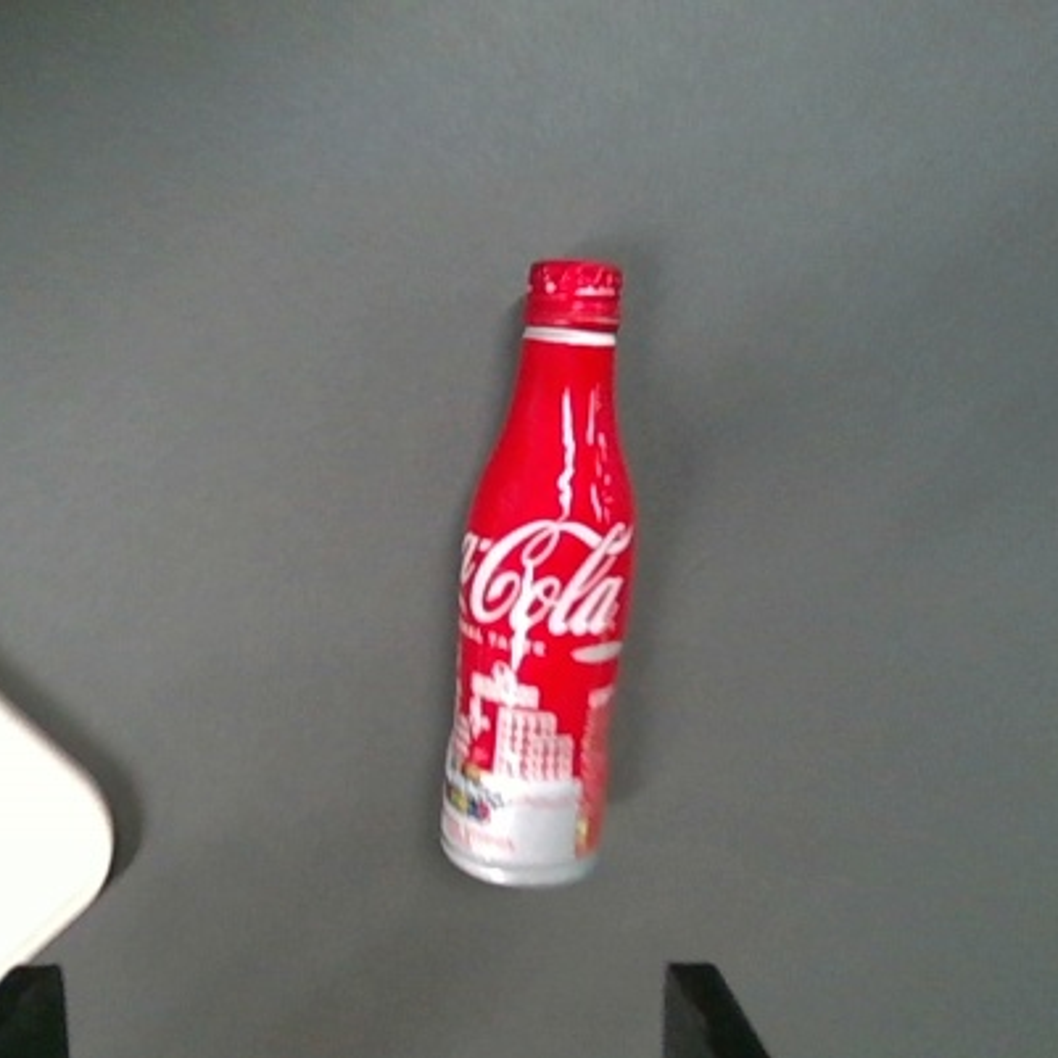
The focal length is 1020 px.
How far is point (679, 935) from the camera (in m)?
0.376
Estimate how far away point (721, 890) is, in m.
0.372
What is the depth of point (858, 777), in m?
0.363
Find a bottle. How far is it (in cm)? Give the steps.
Location: (550, 534)
Edge pixels: (517, 886), (574, 263)
Apparent size = √((574 − 517)² + (886 − 263)²) = 626 px
Physical size ≈ 18.5 cm
Distance from the camera = focal length × physical size ÷ apparent size = 1020 × 18.5 ÷ 626 = 30.1 cm
